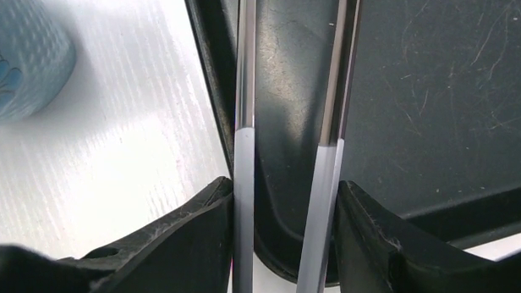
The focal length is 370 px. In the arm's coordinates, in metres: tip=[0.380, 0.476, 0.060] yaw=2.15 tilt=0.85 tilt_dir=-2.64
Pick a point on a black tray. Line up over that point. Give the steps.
Black tray: at (498, 133)
Going straight down, the gripper lands at: (278, 175)
Offset right in the image ~ 0.121 m
Offset up in the image ~ 0.022 m
Image right, in the arm's axes = (cos(yaw), sin(yaw)) = (cos(2.15), sin(2.15)) = (-0.547, 0.837)
Image up, in the arm's axes = (-sin(yaw), cos(yaw)) = (-0.837, -0.547)
Move = offset right * image right + offset up * image up = 0.121 * (-0.547, 0.837) + 0.022 * (-0.837, -0.547) = (-0.085, 0.089) m
Target = tip + move = (0.380, 0.476) + (-0.085, 0.089) = (0.295, 0.565) m
Distance to move = sqrt((-0.085)**2 + 0.089**2) = 0.123 m
Lined up to begin with (within 0.02 m)? 0.123 >= 0.02, so no
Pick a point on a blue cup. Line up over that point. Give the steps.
Blue cup: at (5, 58)
Going straight down, the gripper lands at: (278, 175)
Offset right in the image ~ -0.091 m
Offset up in the image ~ 0.044 m
Image right, in the arm's axes = (cos(yaw), sin(yaw)) = (cos(2.15), sin(2.15)) = (-0.547, 0.837)
Image up, in the arm's axes = (-sin(yaw), cos(yaw)) = (-0.837, -0.547)
Move = offset right * image right + offset up * image up = -0.091 * (-0.547, 0.837) + 0.044 * (-0.837, -0.547) = (0.013, -0.100) m
Target = tip + move = (0.380, 0.476) + (0.013, -0.100) = (0.393, 0.376) m
Distance to move = sqrt(0.013**2 + (-0.100)**2) = 0.101 m
Lined up to begin with (within 0.02 m)? 0.101 >= 0.02, so no
